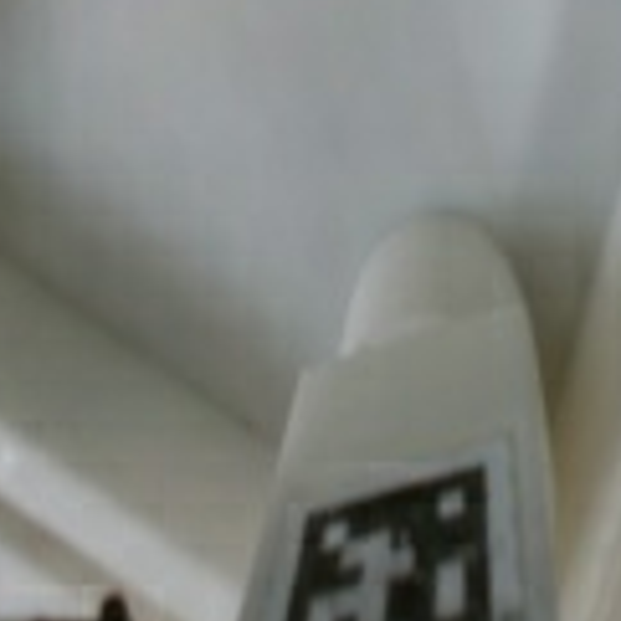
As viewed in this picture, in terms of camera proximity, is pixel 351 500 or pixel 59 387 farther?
pixel 59 387

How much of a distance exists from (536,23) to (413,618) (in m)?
0.07

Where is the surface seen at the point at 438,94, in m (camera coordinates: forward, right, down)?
(0.129, 0.021, -0.020)

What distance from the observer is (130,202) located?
142 millimetres

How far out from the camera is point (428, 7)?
0.413 ft

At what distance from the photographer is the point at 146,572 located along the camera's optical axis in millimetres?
129

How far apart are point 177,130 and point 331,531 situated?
65mm

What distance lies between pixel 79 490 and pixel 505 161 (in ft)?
0.23

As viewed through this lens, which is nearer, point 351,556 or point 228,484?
point 351,556

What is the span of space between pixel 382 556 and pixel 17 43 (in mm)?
89

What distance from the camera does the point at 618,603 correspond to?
0.11 meters

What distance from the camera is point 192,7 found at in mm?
133

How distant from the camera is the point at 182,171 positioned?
0.457 feet

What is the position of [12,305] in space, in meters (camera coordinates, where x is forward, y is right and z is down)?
(0.142, -0.048, -0.001)

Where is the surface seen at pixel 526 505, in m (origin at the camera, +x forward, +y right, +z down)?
(0.079, 0.021, 0.011)

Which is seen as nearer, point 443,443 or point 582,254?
point 443,443

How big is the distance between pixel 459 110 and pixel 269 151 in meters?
0.03

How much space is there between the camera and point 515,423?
0.09m

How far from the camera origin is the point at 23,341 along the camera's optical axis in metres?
0.14

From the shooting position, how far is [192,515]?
129 millimetres
